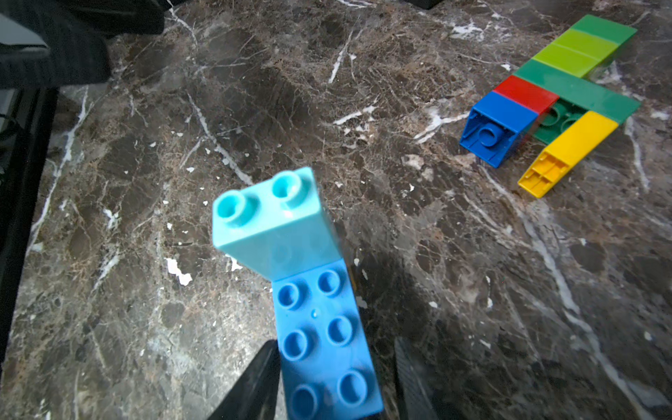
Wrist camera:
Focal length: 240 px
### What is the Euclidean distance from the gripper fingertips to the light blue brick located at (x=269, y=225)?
6.0 cm

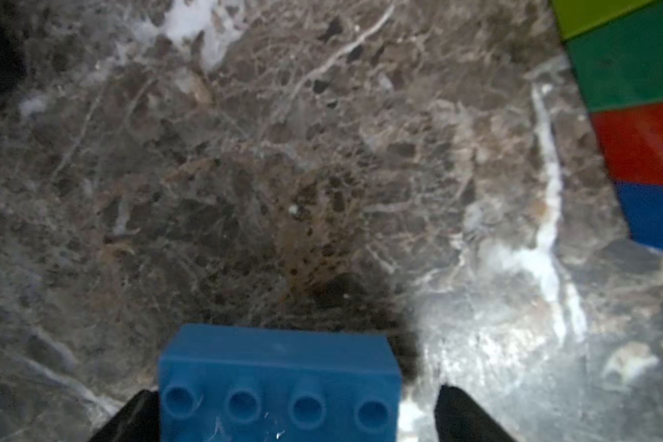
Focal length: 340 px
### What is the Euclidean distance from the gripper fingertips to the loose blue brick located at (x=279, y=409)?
1.2 cm

